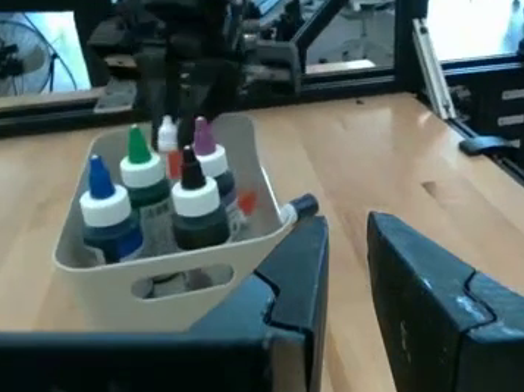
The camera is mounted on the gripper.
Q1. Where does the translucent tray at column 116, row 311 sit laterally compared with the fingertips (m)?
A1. That's 0.113 m to the left.

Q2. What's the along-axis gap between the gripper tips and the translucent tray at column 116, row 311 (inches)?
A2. The translucent tray at column 116, row 311 is 4.8 in ahead.

